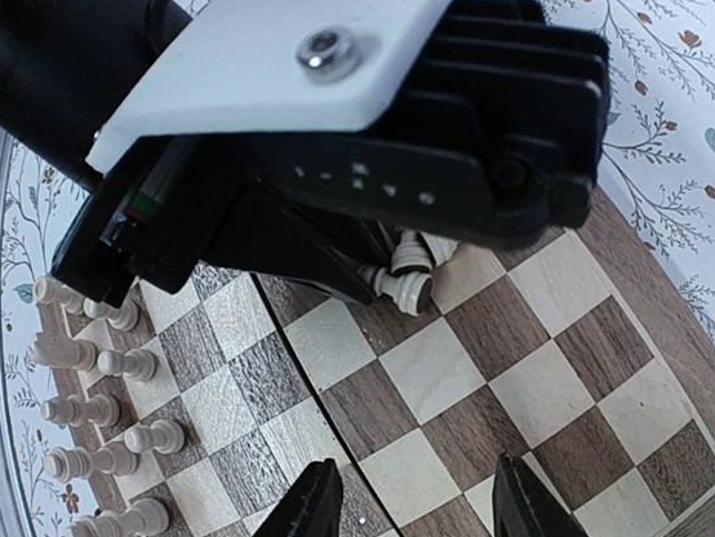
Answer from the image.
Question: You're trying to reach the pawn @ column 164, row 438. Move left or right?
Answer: Left

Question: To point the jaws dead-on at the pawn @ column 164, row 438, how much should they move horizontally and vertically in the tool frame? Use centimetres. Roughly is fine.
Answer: Left 10 cm and down 5 cm

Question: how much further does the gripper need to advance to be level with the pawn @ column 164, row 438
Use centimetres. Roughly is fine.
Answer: 5 cm

